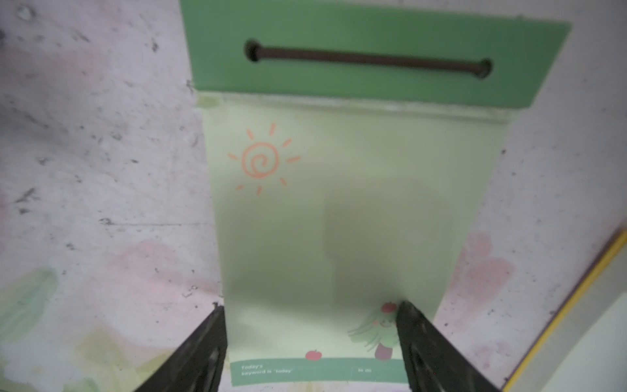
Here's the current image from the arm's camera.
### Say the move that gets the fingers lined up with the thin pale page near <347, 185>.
right by 0.4 inches and up by 2.3 inches

